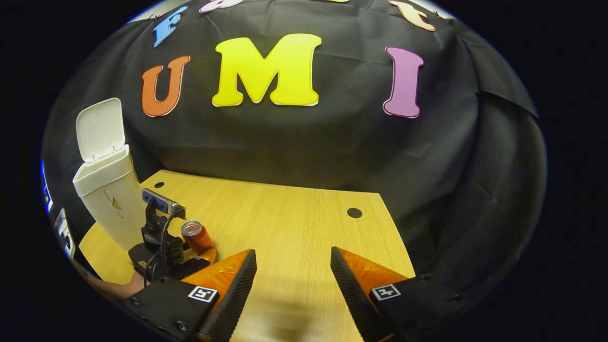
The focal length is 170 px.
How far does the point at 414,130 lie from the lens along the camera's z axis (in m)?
0.520

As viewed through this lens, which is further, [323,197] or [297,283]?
[323,197]

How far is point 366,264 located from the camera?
0.108 meters

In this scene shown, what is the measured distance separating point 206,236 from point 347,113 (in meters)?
0.548

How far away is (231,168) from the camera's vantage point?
24.78 inches

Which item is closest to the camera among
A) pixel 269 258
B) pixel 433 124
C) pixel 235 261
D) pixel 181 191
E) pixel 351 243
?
pixel 235 261

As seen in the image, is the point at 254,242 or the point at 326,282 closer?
the point at 326,282

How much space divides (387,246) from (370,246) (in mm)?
58

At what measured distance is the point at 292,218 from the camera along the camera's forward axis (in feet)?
1.703

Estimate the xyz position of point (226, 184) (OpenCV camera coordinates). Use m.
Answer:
(-0.321, 0.063, 0.650)

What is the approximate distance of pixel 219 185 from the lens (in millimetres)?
637

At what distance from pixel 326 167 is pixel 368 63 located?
17.90 inches

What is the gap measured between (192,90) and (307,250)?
72.4cm

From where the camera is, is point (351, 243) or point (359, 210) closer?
point (351, 243)

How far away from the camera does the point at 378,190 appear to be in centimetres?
66.7

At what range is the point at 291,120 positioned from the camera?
522mm

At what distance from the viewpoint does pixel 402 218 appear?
2.450ft

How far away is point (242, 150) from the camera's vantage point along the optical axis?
22.95 inches

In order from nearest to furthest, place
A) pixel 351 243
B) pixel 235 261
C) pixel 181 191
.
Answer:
pixel 235 261 → pixel 351 243 → pixel 181 191

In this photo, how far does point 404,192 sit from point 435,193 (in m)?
0.215

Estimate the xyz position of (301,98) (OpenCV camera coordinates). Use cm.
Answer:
(-0.5, -25.6, 48.6)

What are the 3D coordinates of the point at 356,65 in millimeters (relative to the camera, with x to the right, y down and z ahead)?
(173, -387, 429)

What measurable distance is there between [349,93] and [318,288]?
612 mm
